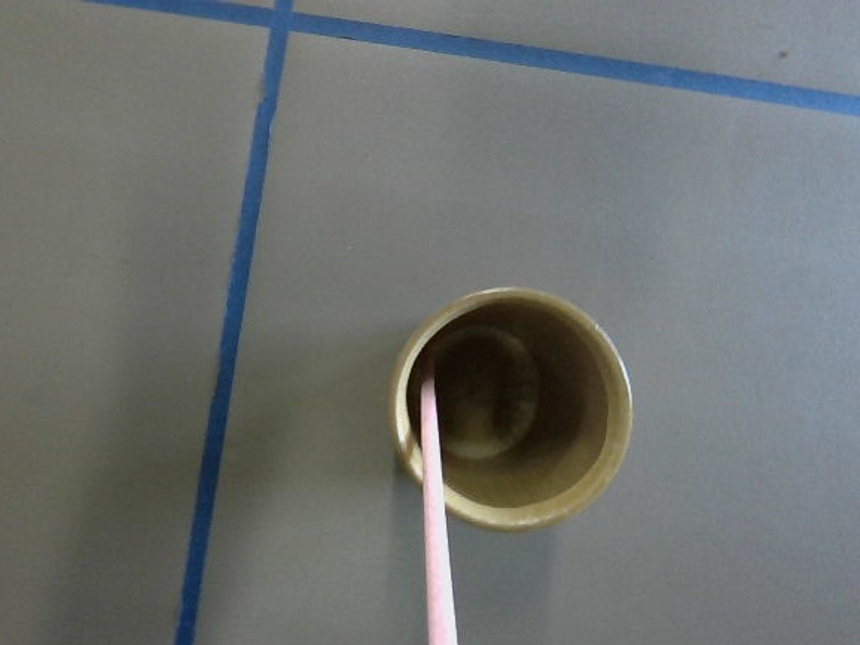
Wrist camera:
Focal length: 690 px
(1) How much is the width of the tan cup near <534, 395>?
1. 88 millimetres
2. 53 millimetres
Solution: 1
(2) Estimate how far from the lens the pink chopstick near <441, 618> is.
1. 76 millimetres
2. 358 millimetres
3. 777 millimetres
4. 165 millimetres
Solution: 4
